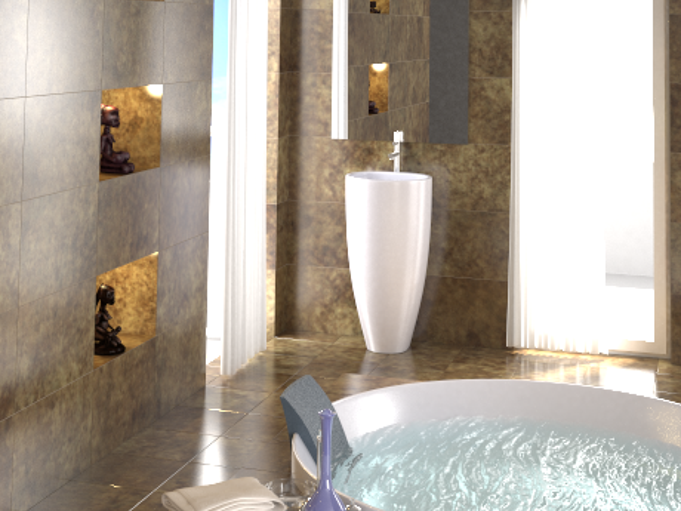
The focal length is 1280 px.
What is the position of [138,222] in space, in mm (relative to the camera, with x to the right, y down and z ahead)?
(-839, -137, 5434)

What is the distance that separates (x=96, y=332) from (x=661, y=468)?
2.24 meters

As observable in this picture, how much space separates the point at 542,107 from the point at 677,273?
1066mm

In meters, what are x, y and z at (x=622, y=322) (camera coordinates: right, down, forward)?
(1.67, 0.36, 7.98)

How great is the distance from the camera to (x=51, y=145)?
4639 millimetres

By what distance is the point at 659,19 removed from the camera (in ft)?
22.1

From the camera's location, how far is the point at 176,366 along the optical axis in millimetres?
5980

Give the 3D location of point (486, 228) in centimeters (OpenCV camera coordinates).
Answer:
(78, -15, 708)

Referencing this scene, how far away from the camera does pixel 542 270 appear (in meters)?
6.99

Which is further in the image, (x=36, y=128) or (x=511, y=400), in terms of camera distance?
(x=511, y=400)

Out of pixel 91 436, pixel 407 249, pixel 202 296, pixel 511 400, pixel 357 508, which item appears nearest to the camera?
pixel 357 508

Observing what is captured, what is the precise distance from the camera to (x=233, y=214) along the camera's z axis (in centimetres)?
635

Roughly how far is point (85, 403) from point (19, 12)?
158cm

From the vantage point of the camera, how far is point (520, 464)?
513 cm

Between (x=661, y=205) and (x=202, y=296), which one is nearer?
(x=202, y=296)

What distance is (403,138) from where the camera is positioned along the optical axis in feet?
23.3

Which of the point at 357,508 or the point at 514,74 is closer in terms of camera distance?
the point at 357,508

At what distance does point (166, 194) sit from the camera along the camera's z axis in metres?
5.69

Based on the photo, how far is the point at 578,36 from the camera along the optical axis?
6.76 metres

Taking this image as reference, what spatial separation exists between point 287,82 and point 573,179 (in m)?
1.65

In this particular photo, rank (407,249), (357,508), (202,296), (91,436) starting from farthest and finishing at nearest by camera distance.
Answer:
(407,249) → (202,296) → (91,436) → (357,508)

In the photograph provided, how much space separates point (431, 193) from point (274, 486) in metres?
2.70

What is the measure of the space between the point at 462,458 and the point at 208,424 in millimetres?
1189
